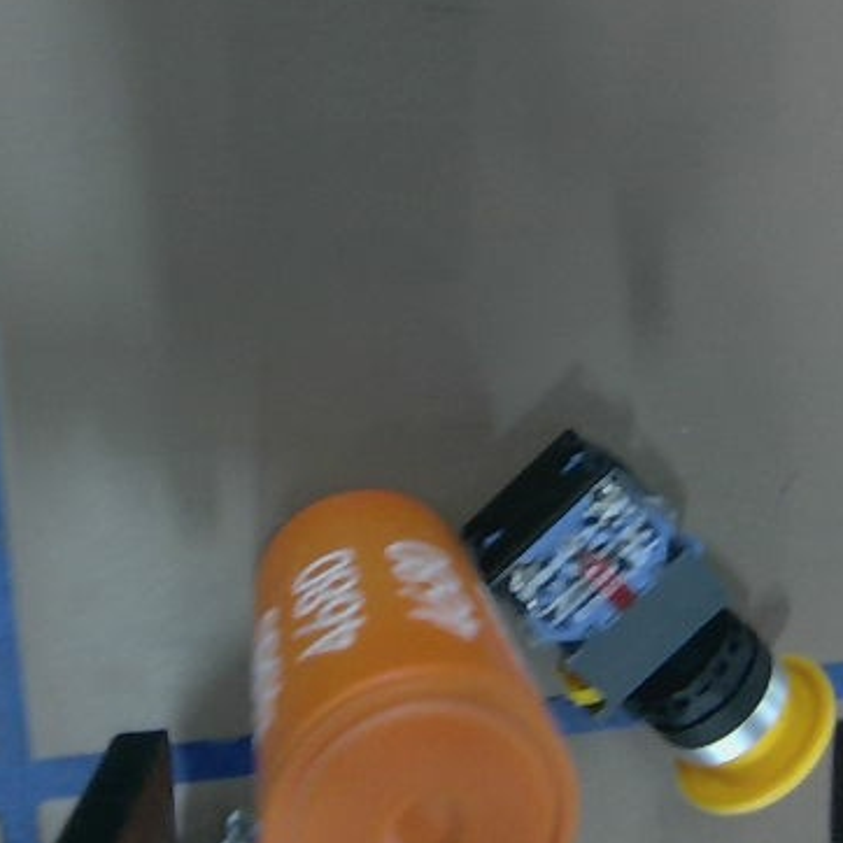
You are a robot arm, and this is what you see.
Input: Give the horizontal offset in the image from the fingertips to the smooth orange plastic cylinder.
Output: 0.01 m to the left
